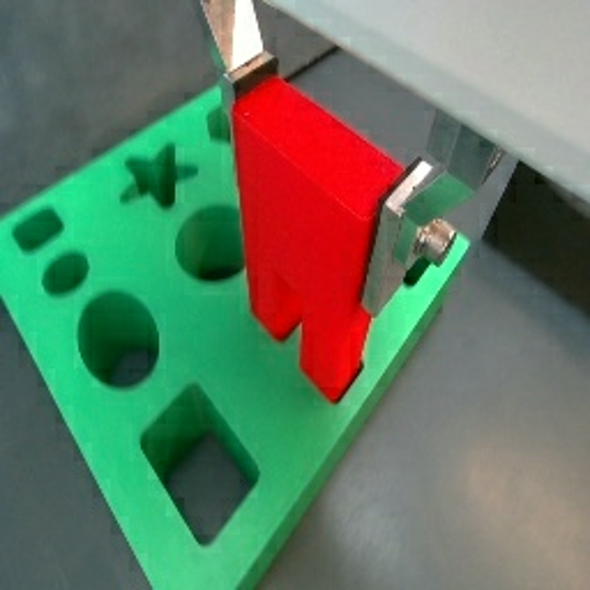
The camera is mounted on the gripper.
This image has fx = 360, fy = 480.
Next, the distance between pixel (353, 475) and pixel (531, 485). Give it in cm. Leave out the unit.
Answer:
10.9
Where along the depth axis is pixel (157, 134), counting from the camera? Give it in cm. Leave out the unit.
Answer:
28.3
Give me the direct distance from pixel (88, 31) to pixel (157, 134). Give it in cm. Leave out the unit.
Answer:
8.8
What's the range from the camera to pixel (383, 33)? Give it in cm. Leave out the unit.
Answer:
7.1
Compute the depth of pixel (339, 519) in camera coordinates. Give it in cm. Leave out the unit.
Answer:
20.5
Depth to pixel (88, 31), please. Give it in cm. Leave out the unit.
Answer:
28.9
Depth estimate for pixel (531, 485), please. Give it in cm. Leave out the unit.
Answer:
21.8
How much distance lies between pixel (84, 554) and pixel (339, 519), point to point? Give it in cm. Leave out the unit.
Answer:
14.1
